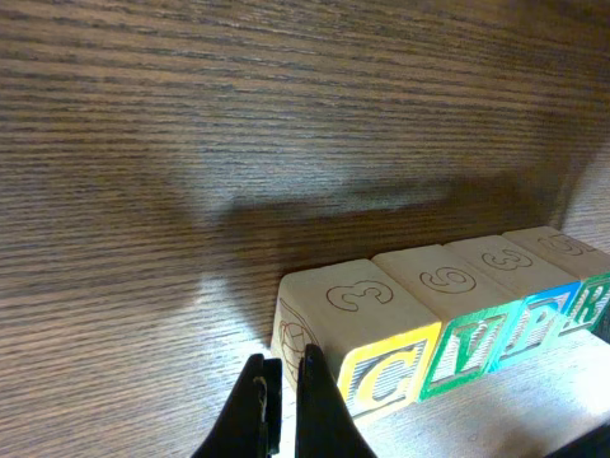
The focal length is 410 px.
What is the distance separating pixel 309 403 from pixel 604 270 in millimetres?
120

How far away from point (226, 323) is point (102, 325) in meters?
0.032

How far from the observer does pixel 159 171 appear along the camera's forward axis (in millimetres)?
83

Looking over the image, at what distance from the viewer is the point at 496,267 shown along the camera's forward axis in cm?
13.1

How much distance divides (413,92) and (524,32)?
0.038 meters

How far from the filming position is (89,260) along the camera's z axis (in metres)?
0.084

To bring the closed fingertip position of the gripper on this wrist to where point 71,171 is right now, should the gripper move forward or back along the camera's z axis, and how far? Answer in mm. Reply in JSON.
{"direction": "back", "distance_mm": 21}

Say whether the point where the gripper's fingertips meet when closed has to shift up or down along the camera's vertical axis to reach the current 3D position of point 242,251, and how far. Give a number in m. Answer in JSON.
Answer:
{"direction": "up", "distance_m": 0.028}

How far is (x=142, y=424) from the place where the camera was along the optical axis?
4.46 inches

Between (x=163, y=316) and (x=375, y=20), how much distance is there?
0.084 meters

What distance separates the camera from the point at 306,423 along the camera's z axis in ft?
0.216

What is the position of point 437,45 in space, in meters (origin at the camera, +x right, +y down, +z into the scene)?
(0.032, -0.045, 0.103)

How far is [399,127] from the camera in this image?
109 mm

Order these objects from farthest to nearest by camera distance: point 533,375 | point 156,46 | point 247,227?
point 533,375
point 247,227
point 156,46

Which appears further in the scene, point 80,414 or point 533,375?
point 533,375

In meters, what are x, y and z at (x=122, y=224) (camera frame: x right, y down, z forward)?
(-0.038, -0.001, 0.084)

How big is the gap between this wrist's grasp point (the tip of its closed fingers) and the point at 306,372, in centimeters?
1.7

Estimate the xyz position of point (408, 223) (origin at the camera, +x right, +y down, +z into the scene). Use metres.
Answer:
(0.031, -0.002, 0.129)

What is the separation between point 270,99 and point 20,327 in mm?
72

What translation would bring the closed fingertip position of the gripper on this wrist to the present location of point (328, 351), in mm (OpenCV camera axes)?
(13, -6, 0)

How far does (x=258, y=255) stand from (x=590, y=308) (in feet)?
0.386

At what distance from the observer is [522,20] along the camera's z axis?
0.113 m

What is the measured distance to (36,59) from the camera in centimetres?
6.4

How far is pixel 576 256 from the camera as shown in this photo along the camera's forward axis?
0.478 feet

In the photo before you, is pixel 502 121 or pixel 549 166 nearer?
pixel 502 121

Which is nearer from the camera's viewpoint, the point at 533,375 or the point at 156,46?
the point at 156,46

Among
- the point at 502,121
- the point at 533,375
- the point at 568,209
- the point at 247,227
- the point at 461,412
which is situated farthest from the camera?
the point at 533,375
